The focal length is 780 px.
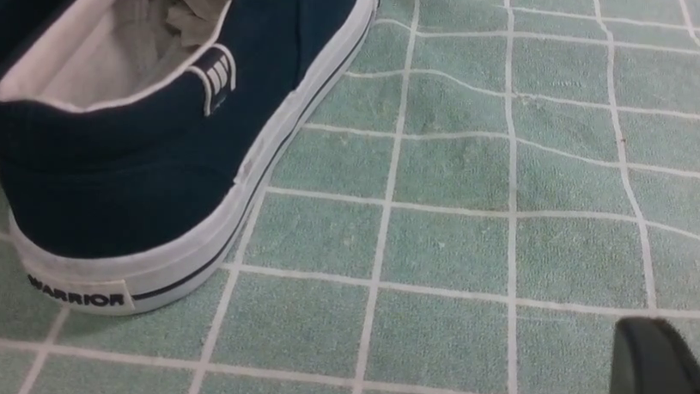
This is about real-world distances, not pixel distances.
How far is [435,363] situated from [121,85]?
6.58 inches

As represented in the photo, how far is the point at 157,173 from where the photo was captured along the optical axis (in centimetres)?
23.8

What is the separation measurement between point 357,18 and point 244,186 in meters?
0.123

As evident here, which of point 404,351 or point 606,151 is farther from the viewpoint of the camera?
point 606,151

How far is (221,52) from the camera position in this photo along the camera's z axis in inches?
10.29

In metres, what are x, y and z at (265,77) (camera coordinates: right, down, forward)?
(-0.030, -0.043, 0.287)

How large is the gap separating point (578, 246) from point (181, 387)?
150 millimetres

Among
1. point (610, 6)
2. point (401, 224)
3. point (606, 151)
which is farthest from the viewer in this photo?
point (610, 6)

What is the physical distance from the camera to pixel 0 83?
0.234 metres

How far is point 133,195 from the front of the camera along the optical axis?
0.776 feet

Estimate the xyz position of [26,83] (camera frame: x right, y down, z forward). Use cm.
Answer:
(-9.8, -3.4, 24.8)

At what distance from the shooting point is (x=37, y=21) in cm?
31.3

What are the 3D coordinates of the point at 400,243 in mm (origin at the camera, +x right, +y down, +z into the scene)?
(19, 17, 289)

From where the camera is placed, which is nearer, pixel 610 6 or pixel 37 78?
pixel 37 78

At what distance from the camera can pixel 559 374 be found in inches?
9.84

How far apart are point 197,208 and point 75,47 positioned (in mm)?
82

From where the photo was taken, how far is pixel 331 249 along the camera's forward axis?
28.6 cm

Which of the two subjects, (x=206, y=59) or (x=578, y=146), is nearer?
(x=206, y=59)

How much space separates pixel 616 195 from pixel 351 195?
10.8cm

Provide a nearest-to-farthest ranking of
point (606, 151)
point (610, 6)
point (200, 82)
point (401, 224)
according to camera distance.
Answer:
1. point (200, 82)
2. point (401, 224)
3. point (606, 151)
4. point (610, 6)

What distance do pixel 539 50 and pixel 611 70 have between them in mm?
36

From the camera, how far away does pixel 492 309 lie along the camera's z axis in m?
0.268

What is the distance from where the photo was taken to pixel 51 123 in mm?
219
